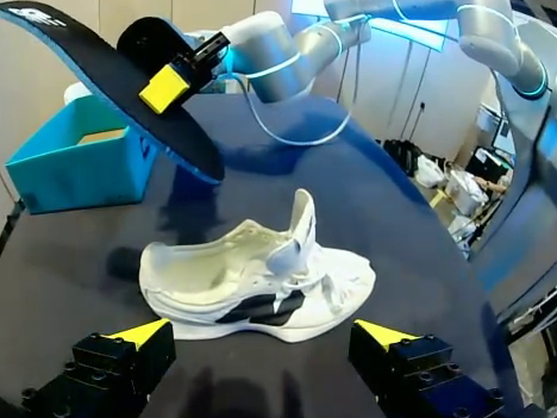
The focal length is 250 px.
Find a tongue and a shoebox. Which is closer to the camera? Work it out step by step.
Tongue: pixel (286, 261), depth ≈ 21.4 cm
Shoebox: pixel (85, 160), depth ≈ 33.8 cm
Comparison: 21.4 < 33.8
Closer: tongue
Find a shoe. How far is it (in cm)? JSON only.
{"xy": [268, 281], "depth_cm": 23.1}
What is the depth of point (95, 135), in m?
0.618
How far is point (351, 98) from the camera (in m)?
1.970
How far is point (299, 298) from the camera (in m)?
0.267
